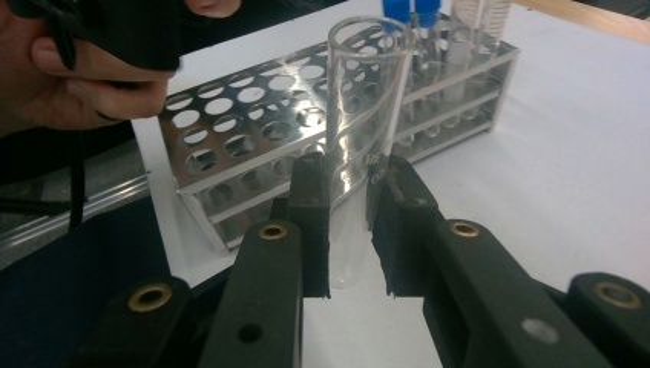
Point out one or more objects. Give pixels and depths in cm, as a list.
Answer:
- tube (367, 131): 7.2 cm

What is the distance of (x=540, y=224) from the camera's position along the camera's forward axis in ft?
0.722

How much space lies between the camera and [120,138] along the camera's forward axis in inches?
49.17

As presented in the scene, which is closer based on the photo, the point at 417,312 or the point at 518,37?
the point at 417,312

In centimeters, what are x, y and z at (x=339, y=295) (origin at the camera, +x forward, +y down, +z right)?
(20.5, 6.9, 0.9)

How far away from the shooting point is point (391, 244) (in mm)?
81

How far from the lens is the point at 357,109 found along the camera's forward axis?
69 mm

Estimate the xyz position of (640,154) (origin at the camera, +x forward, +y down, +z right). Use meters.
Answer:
(0.250, -0.022, 0.238)

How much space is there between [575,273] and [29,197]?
156.0cm

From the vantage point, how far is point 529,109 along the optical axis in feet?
0.972

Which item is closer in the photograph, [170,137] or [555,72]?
[170,137]

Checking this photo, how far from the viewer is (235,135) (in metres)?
0.203

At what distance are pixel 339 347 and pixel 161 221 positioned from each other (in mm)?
167

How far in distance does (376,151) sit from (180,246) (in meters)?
0.212

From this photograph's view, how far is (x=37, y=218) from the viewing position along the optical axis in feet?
3.830

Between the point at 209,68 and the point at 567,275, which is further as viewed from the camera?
the point at 209,68

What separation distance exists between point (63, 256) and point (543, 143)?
415mm

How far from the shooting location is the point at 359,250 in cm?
9.9
